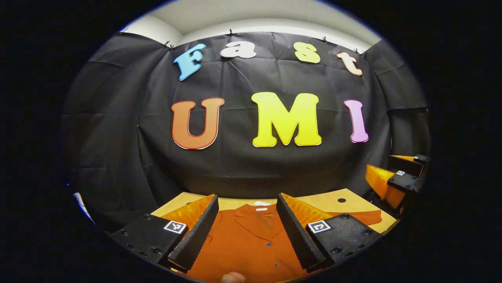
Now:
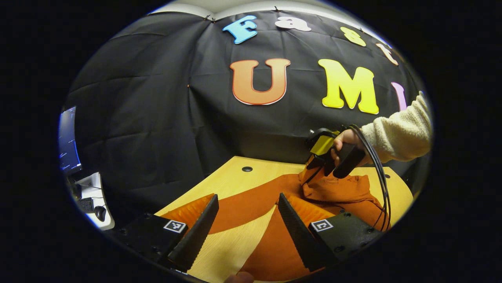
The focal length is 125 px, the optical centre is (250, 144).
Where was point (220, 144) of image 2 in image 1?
[170, 181]
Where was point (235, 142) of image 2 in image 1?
[180, 181]
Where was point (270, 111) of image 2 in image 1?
[203, 155]
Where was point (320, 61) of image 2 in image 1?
[253, 96]
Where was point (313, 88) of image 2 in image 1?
[244, 128]
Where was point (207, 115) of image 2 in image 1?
[154, 155]
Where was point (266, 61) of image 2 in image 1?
[202, 102]
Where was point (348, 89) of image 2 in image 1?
[282, 124]
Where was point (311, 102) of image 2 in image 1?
[241, 144]
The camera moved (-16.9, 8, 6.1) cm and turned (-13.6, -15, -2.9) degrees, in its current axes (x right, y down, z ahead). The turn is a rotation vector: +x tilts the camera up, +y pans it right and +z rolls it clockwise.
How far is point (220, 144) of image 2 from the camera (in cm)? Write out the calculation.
Same point in image 1: (170, 181)
Lens distortion: too large to triangulate
Depth by eye ≈ 77.2 cm
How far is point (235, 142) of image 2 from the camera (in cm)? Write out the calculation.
Same point in image 1: (180, 181)
Lens distortion: too large to triangulate
Depth by eye ≈ 73.6 cm
